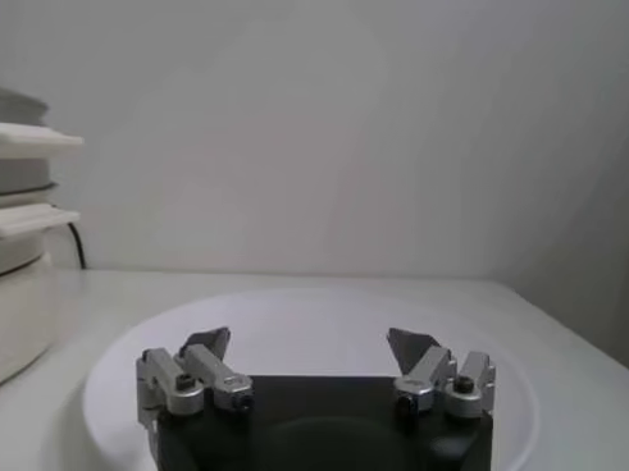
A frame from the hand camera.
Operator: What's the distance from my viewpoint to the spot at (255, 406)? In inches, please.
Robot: roughly 5.7 in
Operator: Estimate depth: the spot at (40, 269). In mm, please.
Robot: roughly 342 mm
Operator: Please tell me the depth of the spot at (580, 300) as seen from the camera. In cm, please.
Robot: roughly 67.3 cm
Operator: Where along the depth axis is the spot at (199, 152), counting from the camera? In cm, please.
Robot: roughly 60.2 cm
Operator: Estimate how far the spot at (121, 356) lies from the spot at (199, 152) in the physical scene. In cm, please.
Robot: roughly 36.3 cm
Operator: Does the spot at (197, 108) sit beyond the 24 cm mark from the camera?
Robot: yes
